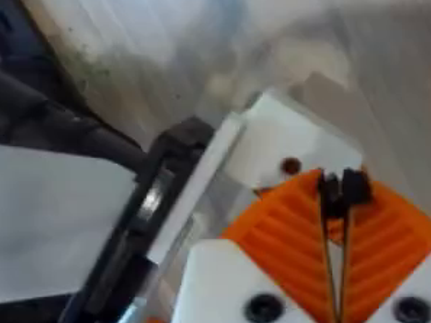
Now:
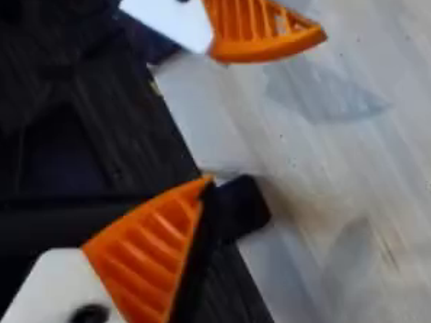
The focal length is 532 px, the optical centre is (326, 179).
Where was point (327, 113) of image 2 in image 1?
hidden
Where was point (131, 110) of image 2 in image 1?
out of view
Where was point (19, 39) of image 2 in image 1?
out of view
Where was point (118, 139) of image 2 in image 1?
out of view
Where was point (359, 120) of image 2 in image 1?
hidden
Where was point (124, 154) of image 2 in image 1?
out of view
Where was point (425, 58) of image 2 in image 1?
hidden
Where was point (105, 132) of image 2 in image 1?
out of view
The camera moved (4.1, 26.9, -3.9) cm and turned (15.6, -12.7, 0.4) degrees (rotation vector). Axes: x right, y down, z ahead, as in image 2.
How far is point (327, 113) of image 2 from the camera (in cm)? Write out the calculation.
Same point in image 1: hidden, so can't triangulate
Depth by eye ≈ 44.4 cm
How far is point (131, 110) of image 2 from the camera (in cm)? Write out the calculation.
Same point in image 1: out of view, so can't triangulate
Depth by eye ≈ 151.7 cm
